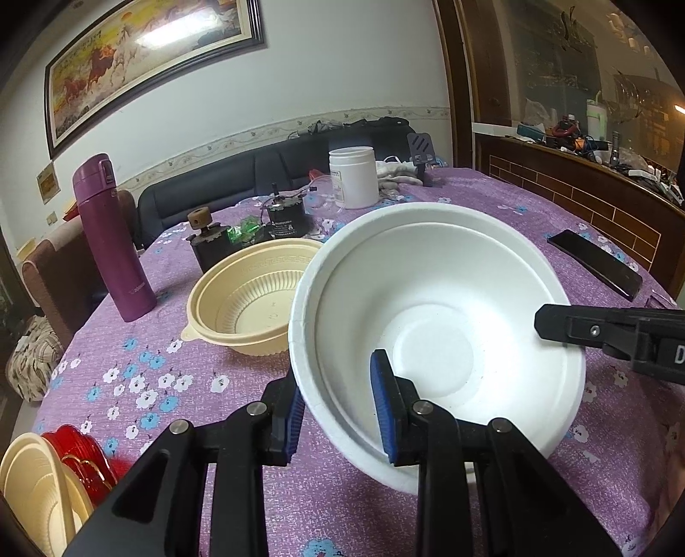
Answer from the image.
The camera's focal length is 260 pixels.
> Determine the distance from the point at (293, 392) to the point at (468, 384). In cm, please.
The distance is about 10.5 centimeters.
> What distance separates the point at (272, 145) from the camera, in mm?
Approximately 1363 millimeters.
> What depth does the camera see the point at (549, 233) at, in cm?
It's about 30.7 centimeters away.
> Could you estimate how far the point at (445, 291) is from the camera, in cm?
The camera is 16.3 centimeters from the point at (445, 291).
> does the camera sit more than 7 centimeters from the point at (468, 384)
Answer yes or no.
Yes.
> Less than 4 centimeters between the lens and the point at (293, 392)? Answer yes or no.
No.
